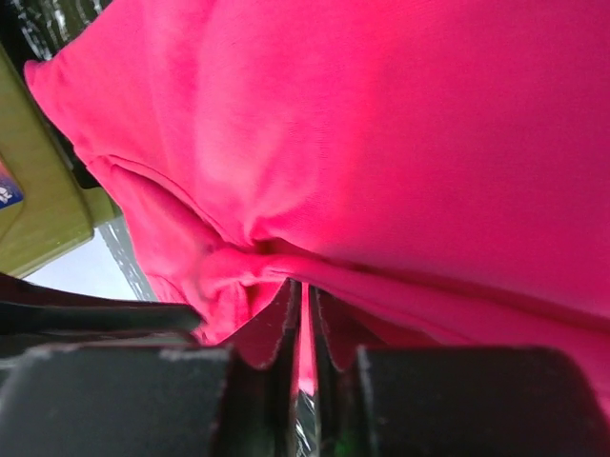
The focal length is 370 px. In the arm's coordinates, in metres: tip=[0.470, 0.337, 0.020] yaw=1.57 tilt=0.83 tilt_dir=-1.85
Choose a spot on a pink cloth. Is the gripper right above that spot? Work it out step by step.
Pink cloth: at (401, 156)
Spot straight below the gripper: (304, 281)
Gap right in the image ~ 0.033 m
Gap up in the image ~ 0.066 m
Image right, in the arm's axes = (cos(yaw), sin(yaw)) = (cos(1.57), sin(1.57)) = (0.001, 1.000)
Image up, in the arm's axes = (-sin(yaw), cos(yaw)) = (-1.000, 0.001)
Move = gap right * image right + gap up * image up = 0.033 * (0.001, 1.000) + 0.066 * (-1.000, 0.001) = (-0.066, 0.033) m
Goal = tip + move = (0.470, 0.337) + (-0.066, 0.033) = (0.404, 0.370) m
Distance to move = sqrt((-0.066)**2 + 0.033**2) = 0.074 m
Lined up (within 0.02 m)? 0.074 >= 0.02, so no
